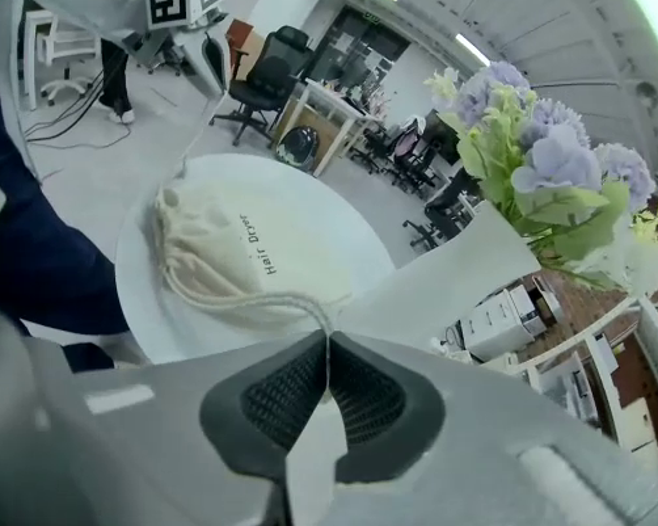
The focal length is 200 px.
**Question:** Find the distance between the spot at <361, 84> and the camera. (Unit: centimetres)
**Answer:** 197.8 cm

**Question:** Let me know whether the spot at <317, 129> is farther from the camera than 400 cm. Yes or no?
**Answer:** no

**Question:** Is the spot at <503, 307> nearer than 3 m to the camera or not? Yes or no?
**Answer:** yes

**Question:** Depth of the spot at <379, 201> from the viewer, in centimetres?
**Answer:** 251.1 cm

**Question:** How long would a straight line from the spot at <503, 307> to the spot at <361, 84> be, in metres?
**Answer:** 3.030 m

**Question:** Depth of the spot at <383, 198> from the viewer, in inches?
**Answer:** 105.1 in

